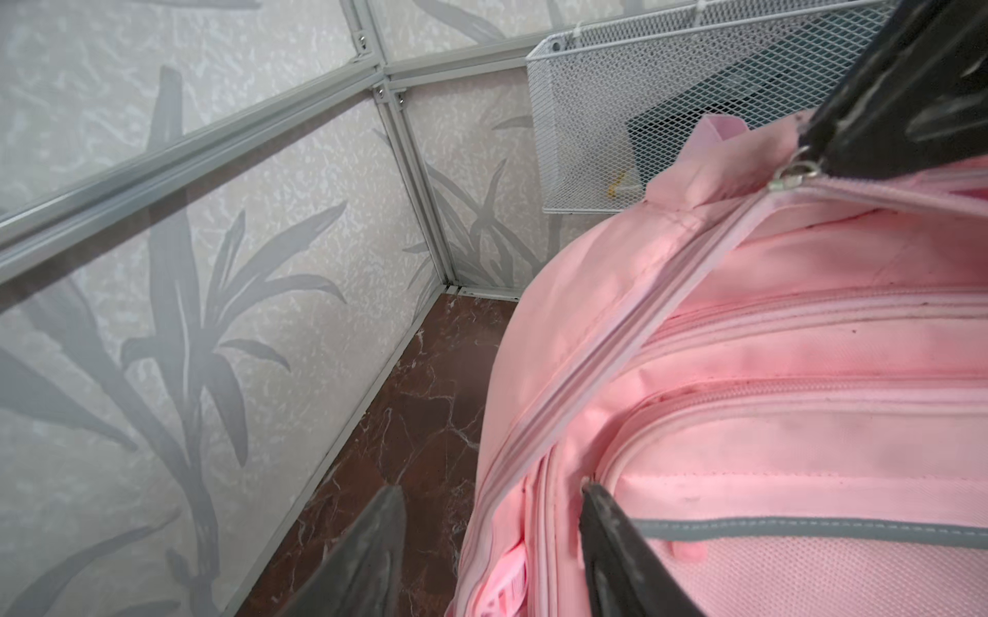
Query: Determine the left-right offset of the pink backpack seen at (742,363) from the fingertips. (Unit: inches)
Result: Right 4 inches.
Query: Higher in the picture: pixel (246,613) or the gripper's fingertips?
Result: The gripper's fingertips.
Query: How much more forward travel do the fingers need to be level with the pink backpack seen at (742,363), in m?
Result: 0.05 meters.
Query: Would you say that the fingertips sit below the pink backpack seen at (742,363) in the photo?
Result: Yes.
